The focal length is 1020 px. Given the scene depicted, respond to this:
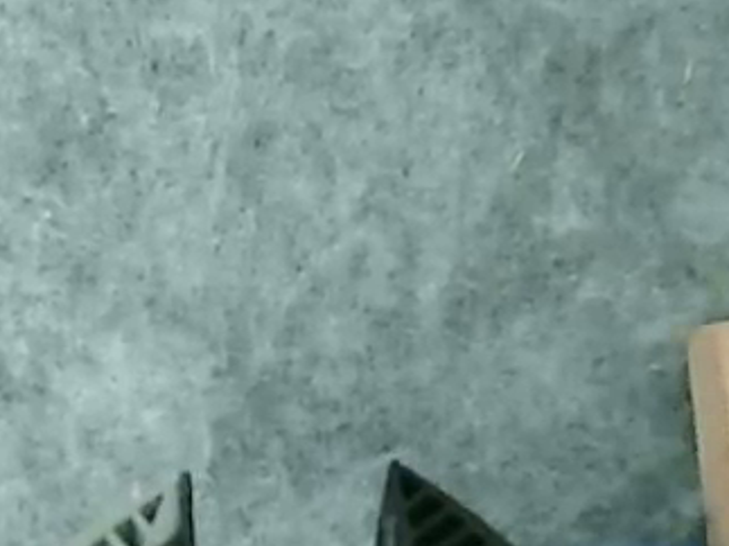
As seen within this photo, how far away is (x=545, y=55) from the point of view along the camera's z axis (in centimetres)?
14.3

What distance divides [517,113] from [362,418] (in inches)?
1.83

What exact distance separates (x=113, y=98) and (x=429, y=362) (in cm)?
5.5

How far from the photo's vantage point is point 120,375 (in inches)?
5.39

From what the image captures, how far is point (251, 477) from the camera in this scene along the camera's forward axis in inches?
5.46

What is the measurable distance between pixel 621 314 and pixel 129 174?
70mm

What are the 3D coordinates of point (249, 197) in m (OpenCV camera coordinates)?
(-0.016, -0.010, 0.139)

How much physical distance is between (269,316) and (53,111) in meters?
0.039

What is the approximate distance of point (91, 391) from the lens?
137 millimetres

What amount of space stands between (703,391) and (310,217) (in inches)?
2.25

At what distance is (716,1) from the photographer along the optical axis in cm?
14.6

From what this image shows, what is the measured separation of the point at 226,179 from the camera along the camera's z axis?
5.46 inches

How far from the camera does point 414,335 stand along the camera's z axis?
0.141 m

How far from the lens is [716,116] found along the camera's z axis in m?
0.145

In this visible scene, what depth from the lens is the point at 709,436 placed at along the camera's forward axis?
137 millimetres

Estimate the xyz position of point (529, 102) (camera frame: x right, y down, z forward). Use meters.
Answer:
(0.022, -0.023, 0.143)

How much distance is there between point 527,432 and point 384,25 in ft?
0.192

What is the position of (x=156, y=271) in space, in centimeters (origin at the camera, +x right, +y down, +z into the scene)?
(-2.8, 0.0, 13.8)
